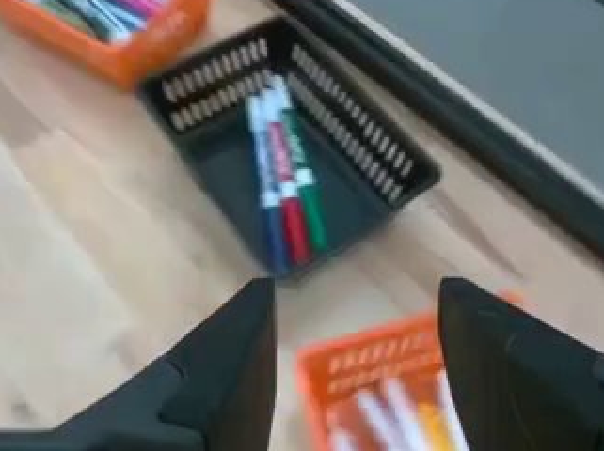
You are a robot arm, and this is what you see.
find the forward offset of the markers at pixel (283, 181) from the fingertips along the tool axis 10.2 inches
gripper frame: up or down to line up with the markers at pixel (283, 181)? Down
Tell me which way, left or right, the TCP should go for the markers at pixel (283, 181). Left
